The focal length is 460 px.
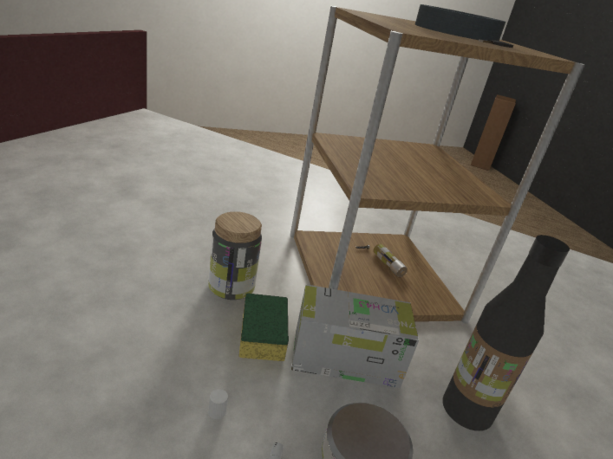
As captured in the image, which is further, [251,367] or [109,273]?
[109,273]

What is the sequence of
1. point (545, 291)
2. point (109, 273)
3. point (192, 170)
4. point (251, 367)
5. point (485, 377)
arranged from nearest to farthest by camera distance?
point (545, 291) → point (485, 377) → point (251, 367) → point (109, 273) → point (192, 170)

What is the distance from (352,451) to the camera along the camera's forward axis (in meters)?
0.423

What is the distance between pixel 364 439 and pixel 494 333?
165 millimetres

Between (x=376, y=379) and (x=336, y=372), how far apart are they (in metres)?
0.048

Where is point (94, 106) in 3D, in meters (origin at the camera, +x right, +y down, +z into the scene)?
(-0.520, -0.302, 1.125)

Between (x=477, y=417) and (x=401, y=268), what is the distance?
0.882 feet

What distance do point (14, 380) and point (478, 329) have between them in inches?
18.94

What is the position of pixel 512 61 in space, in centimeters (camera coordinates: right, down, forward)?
(21.9, -17.8, 48.7)

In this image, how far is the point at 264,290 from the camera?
0.666 m

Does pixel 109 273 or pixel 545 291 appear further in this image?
pixel 109 273

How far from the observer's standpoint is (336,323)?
0.509 m

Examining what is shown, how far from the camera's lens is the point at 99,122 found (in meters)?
1.134

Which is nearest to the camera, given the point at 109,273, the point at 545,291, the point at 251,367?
the point at 545,291

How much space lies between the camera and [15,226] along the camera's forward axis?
69.8 centimetres

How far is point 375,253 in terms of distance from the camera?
2.535ft

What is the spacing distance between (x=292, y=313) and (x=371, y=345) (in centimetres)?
14.9

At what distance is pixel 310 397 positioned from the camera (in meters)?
0.512

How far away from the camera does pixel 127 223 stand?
758 millimetres

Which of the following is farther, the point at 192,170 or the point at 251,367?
the point at 192,170

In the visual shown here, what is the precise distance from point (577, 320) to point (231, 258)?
566mm

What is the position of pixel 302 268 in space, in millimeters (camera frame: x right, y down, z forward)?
(-7, 62, 733)

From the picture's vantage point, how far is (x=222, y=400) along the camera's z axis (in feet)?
1.510
